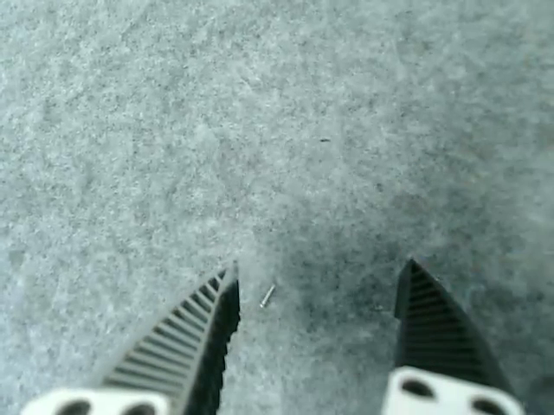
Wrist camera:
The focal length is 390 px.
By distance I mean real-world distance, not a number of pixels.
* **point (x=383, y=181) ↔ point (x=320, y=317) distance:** 5.6 cm
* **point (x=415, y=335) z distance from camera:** 9.0 cm
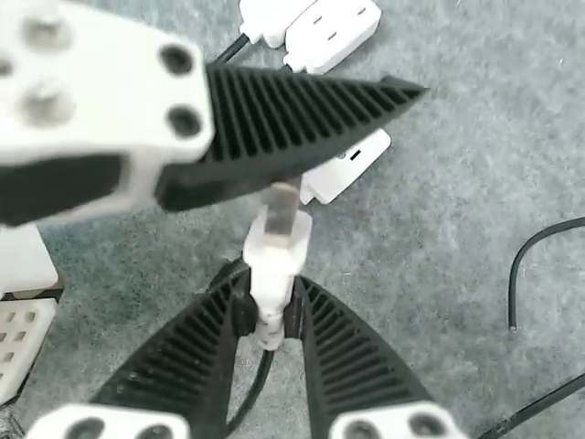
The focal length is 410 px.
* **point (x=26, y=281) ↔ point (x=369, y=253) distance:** 17.4 cm
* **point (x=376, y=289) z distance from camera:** 22.5 cm
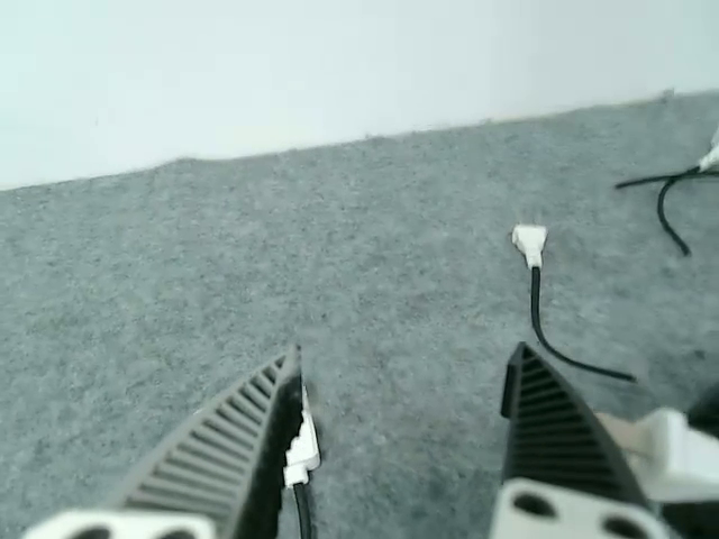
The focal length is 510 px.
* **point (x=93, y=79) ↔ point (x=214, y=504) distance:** 44.7 cm
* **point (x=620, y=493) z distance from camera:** 7.4 cm
